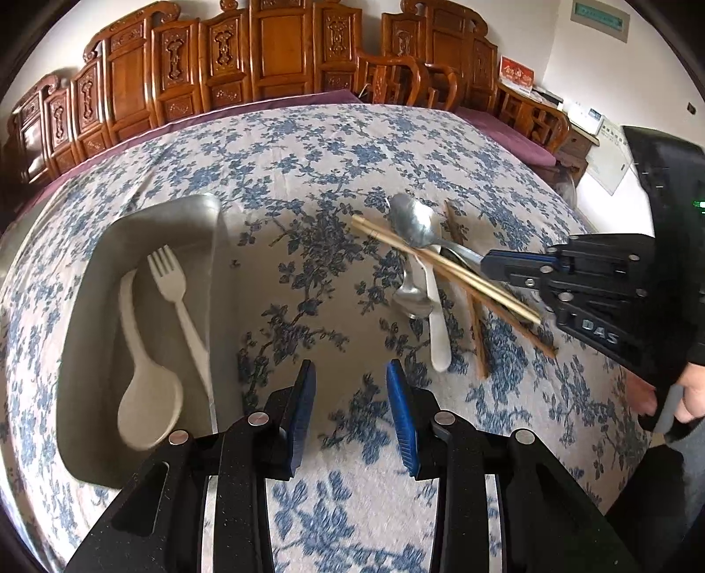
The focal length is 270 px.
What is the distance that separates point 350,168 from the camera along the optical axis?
1.038 feet

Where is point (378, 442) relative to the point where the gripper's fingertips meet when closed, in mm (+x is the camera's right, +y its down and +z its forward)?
(16, 51, 16)

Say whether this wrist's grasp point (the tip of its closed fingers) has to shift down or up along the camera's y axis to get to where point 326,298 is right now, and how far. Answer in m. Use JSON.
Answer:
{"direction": "up", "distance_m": 0.036}

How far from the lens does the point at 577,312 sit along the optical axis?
93mm

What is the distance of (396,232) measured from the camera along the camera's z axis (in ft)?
0.79

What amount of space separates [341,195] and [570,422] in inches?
12.36

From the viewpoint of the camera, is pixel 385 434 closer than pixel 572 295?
No

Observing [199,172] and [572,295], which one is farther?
[199,172]

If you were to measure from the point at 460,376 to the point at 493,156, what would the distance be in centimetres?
45.5

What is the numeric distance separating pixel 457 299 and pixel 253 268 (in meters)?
0.17

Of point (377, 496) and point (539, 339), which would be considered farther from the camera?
point (539, 339)

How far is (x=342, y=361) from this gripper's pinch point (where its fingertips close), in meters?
0.05

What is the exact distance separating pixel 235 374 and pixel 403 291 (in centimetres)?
13.6

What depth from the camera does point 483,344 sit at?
7.47 inches

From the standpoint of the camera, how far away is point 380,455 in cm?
14.2

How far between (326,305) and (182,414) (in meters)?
0.13

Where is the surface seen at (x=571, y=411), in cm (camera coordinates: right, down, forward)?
(18.5, 9.3, 15.8)

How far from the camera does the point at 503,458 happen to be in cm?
6.1

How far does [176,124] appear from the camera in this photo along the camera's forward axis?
0.73 meters

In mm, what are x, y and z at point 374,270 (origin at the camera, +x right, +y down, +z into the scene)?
(18, -24, 221)

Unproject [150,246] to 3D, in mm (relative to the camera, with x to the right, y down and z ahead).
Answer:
(-186, -49, 196)

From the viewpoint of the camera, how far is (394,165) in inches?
13.06

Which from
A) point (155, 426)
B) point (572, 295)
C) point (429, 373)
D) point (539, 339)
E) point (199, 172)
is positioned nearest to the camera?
point (572, 295)

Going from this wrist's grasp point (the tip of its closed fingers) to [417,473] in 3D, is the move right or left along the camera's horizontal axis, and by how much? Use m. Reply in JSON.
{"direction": "right", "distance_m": 0.019}

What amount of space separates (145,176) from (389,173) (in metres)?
0.38

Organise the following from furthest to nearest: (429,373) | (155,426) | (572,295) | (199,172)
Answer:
(199,172) → (429,373) → (155,426) → (572,295)

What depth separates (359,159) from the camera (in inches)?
13.13
